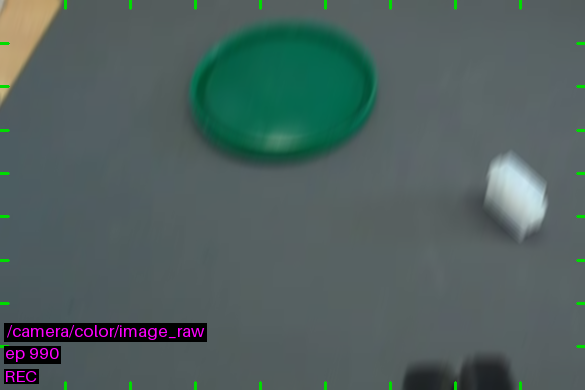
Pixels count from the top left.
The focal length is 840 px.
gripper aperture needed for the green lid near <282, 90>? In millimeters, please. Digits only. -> 88
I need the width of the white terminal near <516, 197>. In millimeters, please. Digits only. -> 32
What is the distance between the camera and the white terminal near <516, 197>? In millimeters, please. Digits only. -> 351
